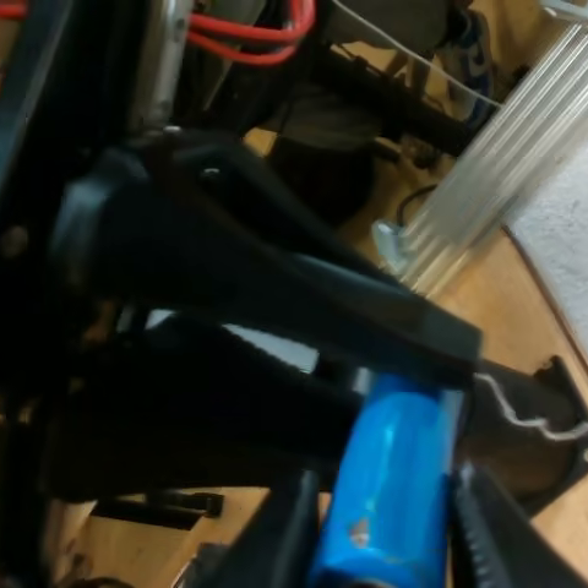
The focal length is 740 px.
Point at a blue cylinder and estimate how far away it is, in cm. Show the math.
Location: (388, 490)
Opposite edges: (337, 479), (446, 491)
Size in pixels = √((446 − 337)² + (491 − 479)²) = 110 px
Real size ≈ 1.5 cm
Distance from the camera = focal length × real size ÷ size in pixels = 740 × 1.5 ÷ 110 = 10.1 cm
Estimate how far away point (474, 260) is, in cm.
56.1
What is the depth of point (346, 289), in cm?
13.8
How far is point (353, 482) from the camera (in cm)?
9.7
